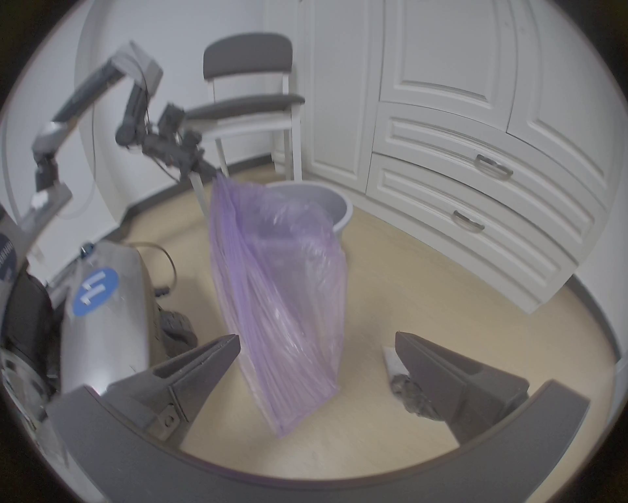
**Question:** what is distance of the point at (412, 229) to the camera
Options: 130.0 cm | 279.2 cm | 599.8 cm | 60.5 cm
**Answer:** 60.5 cm

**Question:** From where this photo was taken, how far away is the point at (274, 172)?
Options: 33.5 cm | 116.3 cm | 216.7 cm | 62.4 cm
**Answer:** 116.3 cm

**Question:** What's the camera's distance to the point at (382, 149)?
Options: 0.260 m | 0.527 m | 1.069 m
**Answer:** 0.527 m

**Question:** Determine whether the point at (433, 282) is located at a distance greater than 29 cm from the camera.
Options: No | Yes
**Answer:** Yes

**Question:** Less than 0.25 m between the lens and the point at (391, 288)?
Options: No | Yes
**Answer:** No

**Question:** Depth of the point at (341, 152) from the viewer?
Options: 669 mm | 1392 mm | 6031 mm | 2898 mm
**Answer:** 669 mm

